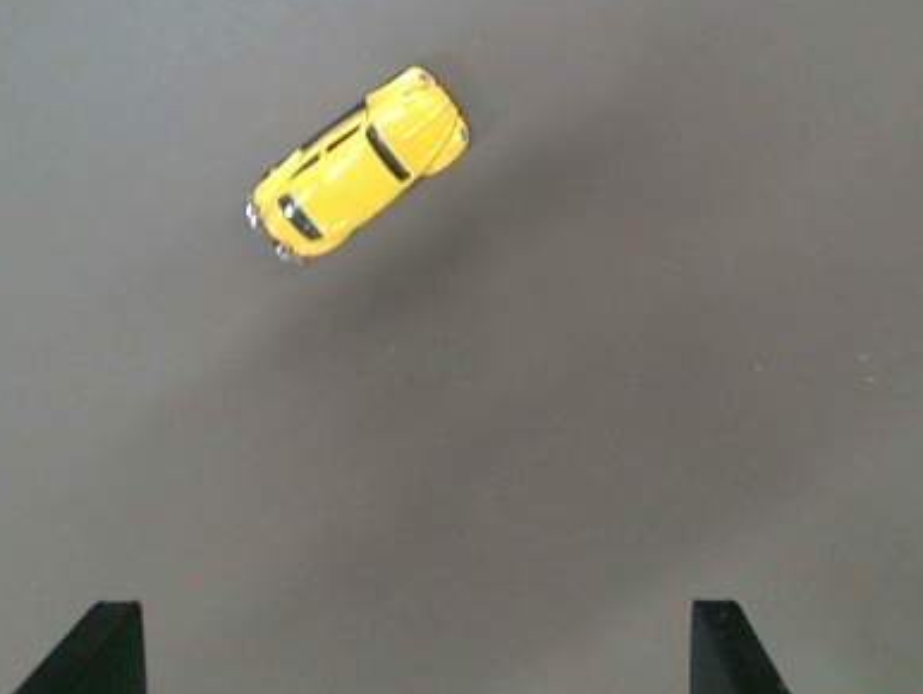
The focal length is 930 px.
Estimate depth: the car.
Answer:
The car sits about 16.5 in away.
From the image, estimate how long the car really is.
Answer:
4.3 in end to end.
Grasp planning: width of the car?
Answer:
About 1.7 in across.
